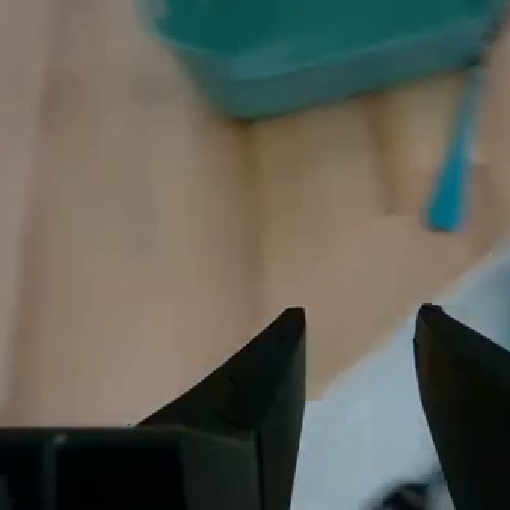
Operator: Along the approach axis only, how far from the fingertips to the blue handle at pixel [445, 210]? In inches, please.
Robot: The approach-axis offset between the TCP and the blue handle at pixel [445, 210] is 6.5 in.
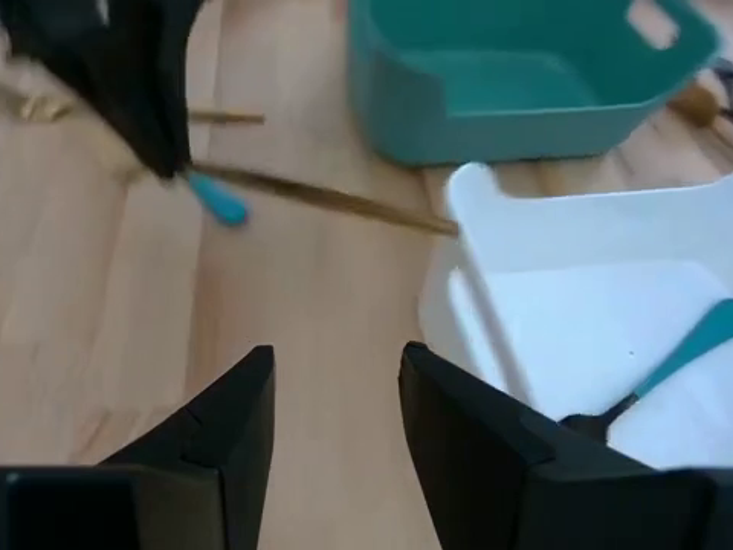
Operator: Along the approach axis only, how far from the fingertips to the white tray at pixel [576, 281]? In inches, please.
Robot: The approach-axis offset between the TCP and the white tray at pixel [576, 281] is 6.2 in.
